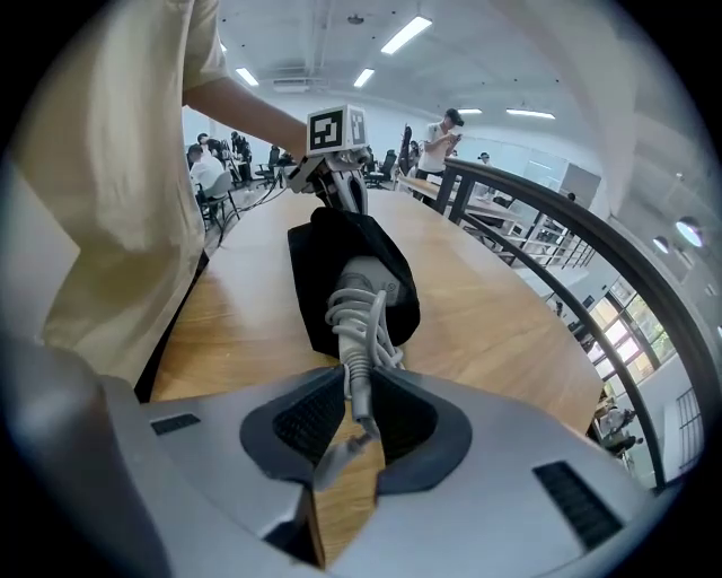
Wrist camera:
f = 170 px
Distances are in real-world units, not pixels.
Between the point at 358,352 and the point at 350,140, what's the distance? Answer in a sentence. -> The vector from the point at 358,352 to the point at 350,140 has a length of 25.3 cm.
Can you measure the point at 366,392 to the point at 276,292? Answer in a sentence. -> The vector from the point at 366,392 to the point at 276,292 has a length of 21.9 cm.
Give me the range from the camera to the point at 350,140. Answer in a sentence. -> Judging by eye, the point at 350,140 is 19.0 cm from the camera.
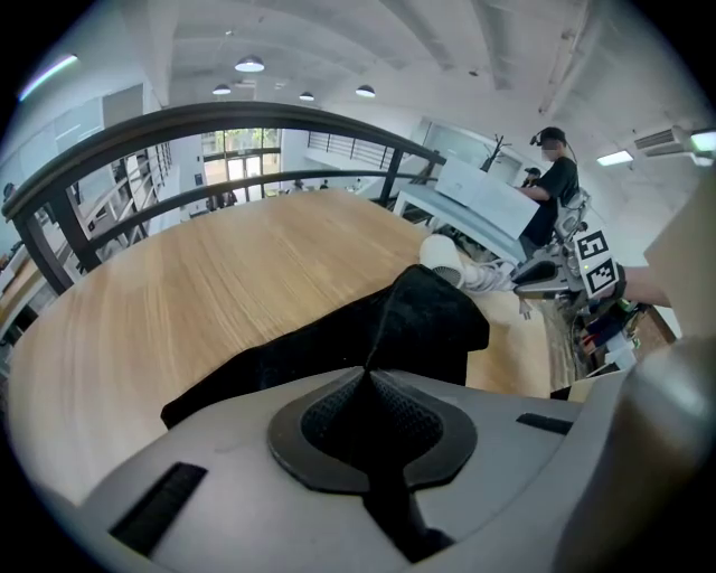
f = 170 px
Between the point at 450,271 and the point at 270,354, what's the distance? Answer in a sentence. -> The vector from the point at 450,271 to the point at 270,354 has a length of 26.7 cm.
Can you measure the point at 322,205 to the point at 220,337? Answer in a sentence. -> The vector from the point at 322,205 to the point at 220,337 has a length of 40.5 cm.
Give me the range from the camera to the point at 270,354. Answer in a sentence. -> Judging by eye, the point at 270,354 is 15.0 cm from the camera.
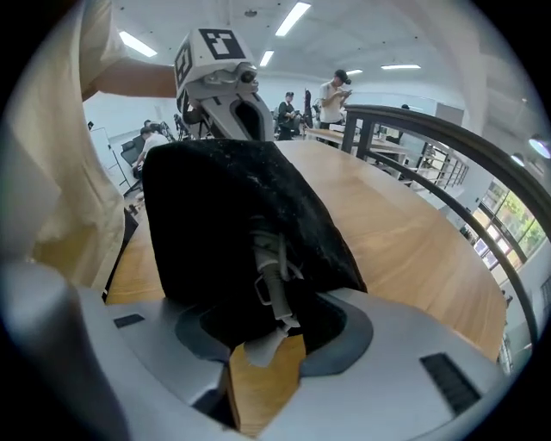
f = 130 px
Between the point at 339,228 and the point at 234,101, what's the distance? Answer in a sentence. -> The vector from the point at 339,228 to the point at 234,101 has a length of 24.5 cm.
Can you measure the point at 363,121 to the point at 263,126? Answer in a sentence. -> The vector from the point at 363,121 to the point at 263,126 has a length of 70.7 cm.
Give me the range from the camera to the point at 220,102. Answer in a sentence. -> Judging by eye, the point at 220,102 is 11.8 cm from the camera.
